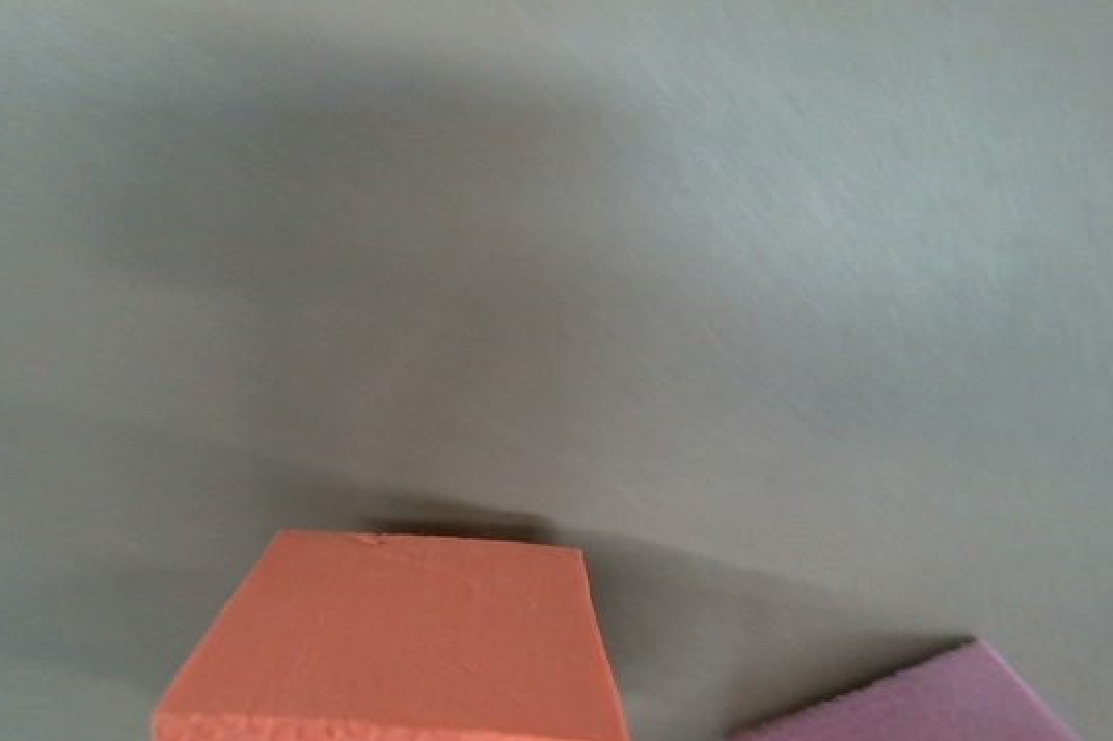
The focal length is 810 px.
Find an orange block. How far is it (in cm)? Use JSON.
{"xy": [395, 708], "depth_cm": 10.0}
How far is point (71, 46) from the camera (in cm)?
14.2
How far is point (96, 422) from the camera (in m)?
0.166
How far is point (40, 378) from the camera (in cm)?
16.4
